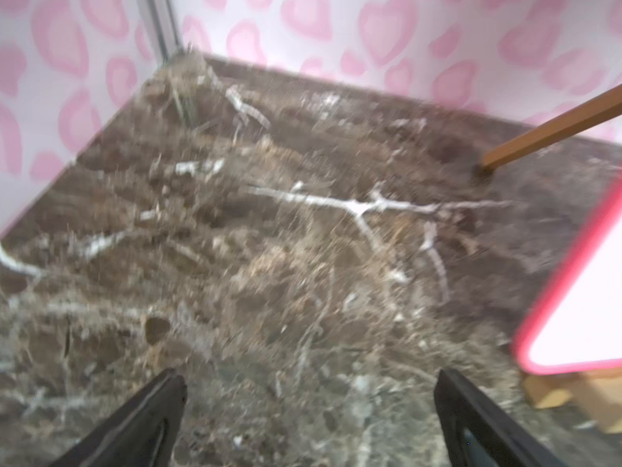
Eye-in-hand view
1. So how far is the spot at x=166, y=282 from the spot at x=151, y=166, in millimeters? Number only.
113
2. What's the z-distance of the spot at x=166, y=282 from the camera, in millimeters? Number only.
185
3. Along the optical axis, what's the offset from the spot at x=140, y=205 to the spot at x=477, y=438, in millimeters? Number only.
-141
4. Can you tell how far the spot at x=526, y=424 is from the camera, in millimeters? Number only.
165
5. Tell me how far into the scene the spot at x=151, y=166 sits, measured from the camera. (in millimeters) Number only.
240
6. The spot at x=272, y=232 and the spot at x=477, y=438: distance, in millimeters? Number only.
171
